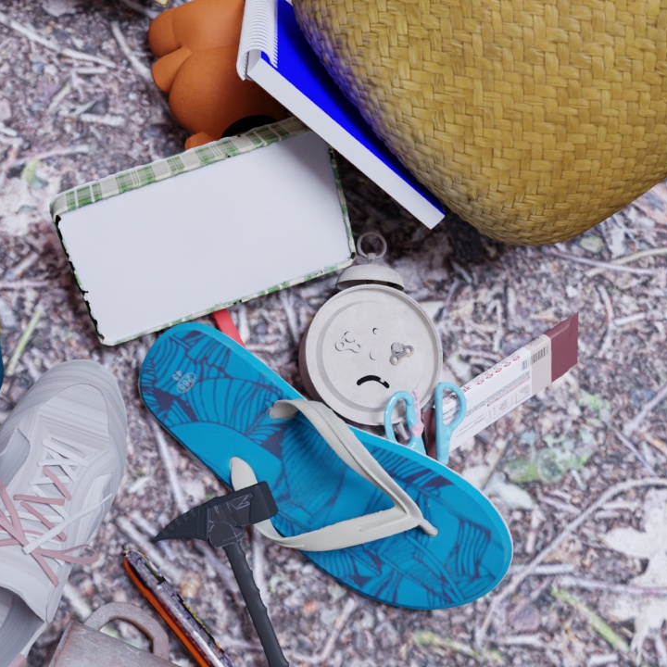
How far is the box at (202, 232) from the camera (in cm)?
61.9
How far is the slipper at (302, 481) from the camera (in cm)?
59.2
